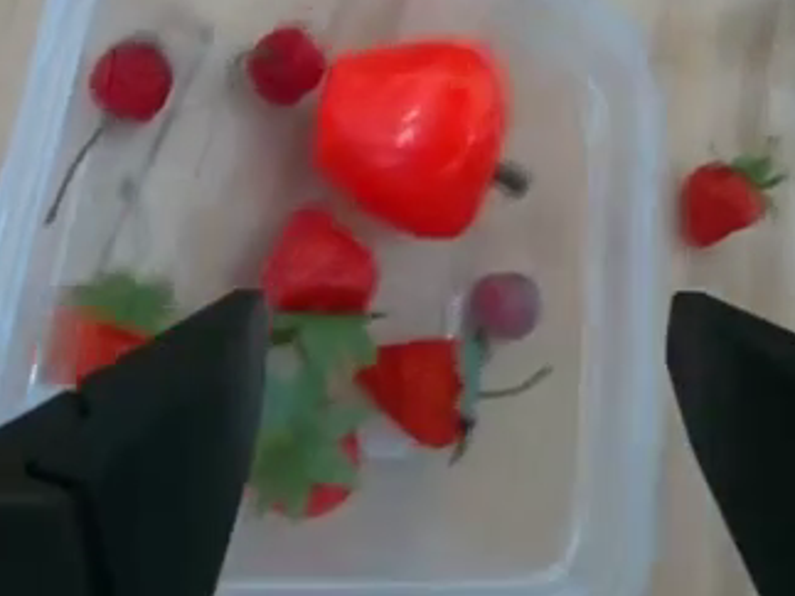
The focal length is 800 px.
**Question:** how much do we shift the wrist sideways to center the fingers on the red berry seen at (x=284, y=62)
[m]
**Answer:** Left 0.043m

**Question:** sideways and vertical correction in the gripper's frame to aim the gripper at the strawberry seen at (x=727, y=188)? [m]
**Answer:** Right 0.126m and down 0.059m

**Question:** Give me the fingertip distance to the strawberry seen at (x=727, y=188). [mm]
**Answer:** 257mm

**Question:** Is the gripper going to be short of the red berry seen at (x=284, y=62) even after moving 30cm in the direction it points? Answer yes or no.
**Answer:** No

